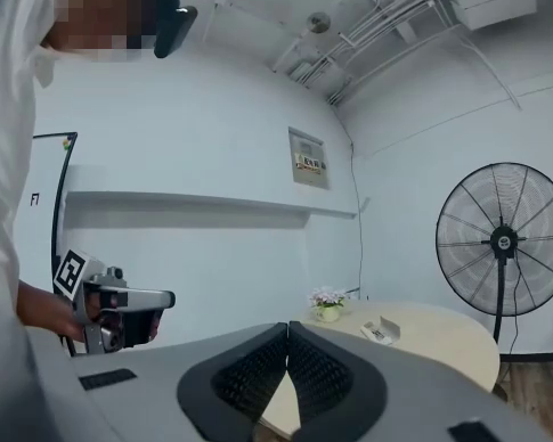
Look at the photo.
[request] distance camera the case at <383, 330>
1. 0.53 metres 2. 0.37 metres
[reply] 1. 0.53 metres
[request] what is distance between the case at <383, 330> and pixel <241, 324>
1. 0.91 metres 2. 0.53 metres
[reply] 1. 0.91 metres
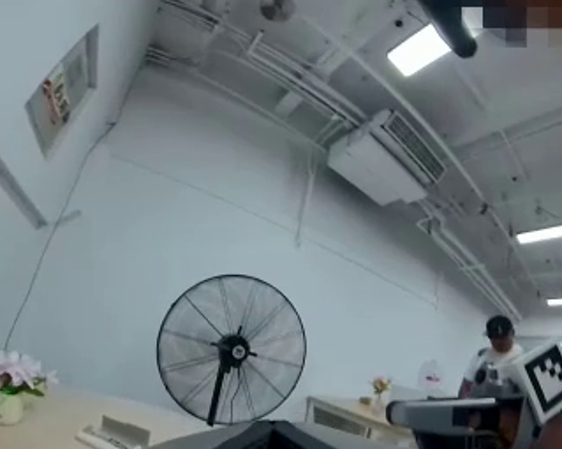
[request] distance camera the big floor fan at <233, 349>
1. 1.27 metres 2. 2.77 metres
[reply] 1. 1.27 metres
[request] what is distance between the big floor fan at <233, 349> and pixel <171, 81>
1. 10.09 metres 2. 4.78 metres 3. 2.27 metres 4. 1.07 metres
[reply] 3. 2.27 metres
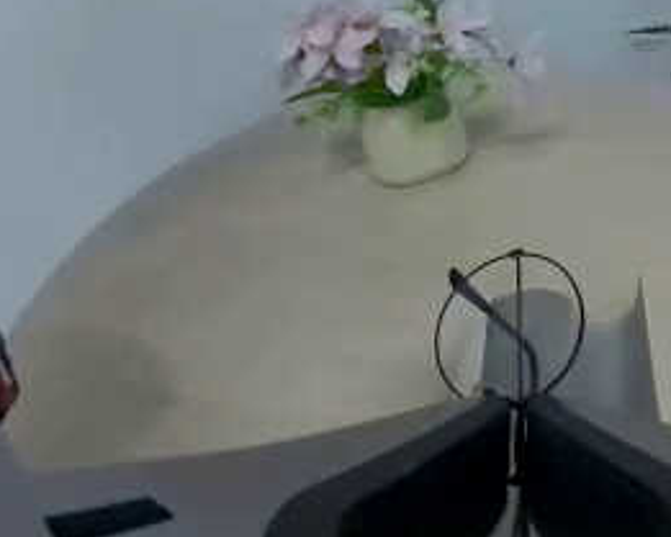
[request] distance camera pixel <577, 371>
1. 0.19 metres 2. 0.80 metres 3. 0.30 metres 4. 0.49 metres
[reply] 1. 0.19 metres
[request] what is distance between pixel <523, 68> and pixel <577, 371>
1. 0.22 metres 2. 0.39 metres 3. 1.17 metres 4. 0.67 metres
[reply] 1. 0.22 metres
